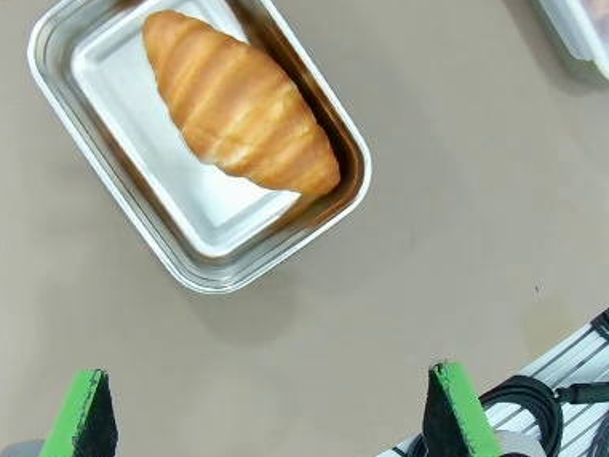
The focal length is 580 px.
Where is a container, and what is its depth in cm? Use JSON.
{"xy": [216, 229], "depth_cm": 36.5}
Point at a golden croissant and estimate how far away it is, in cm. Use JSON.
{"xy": [238, 109], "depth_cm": 31.0}
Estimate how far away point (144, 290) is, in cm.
36.9
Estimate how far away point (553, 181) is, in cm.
37.4
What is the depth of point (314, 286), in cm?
37.5
